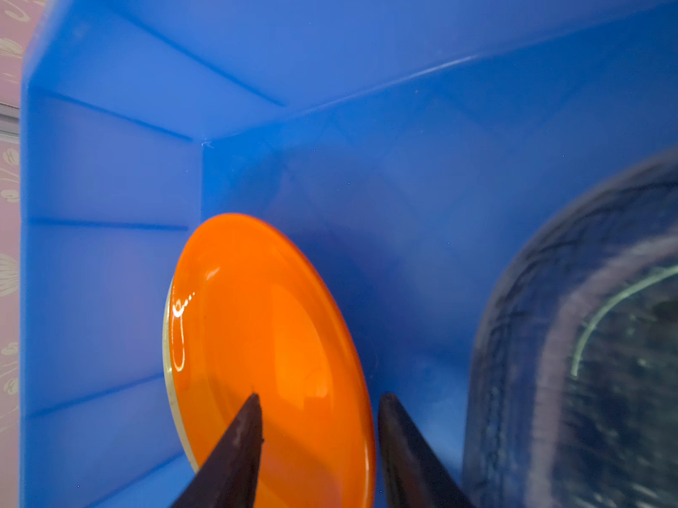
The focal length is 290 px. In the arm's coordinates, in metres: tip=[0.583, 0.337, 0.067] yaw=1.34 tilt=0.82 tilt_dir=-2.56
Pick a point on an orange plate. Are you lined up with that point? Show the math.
Orange plate: pixel (253, 316)
Going straight down, the gripper lands at: (370, 378)
Offset right in the image ≈ -0.063 m
Offset up in the image ≈ 0.020 m
Image right, in the arm's axes = (cos(yaw), sin(yaw)) = (cos(1.34), sin(1.34)) = (0.229, 0.973)
Image up, in the arm's axes = (-sin(yaw), cos(yaw)) = (-0.973, 0.229)
Move = offset right * image right + offset up * image up = -0.063 * (0.229, 0.973) + 0.020 * (-0.973, 0.229) = (-0.034, -0.057) m
Target = tip + move = (0.583, 0.337) + (-0.034, -0.057) = (0.549, 0.280) m
Length of the move = sqrt((-0.034)^2 + (-0.057)^2) = 0.066 m
Lined up (within 0.02 m)? 0.066 >= 0.02, so no
